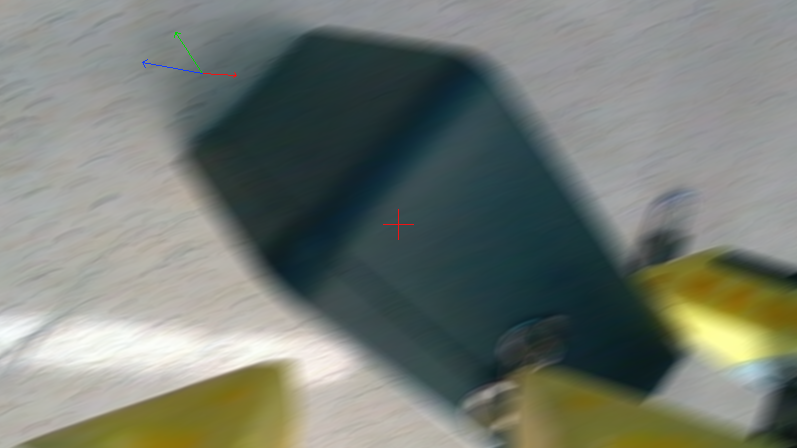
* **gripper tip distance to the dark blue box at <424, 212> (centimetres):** 6.3
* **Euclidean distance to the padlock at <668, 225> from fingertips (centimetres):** 36.3
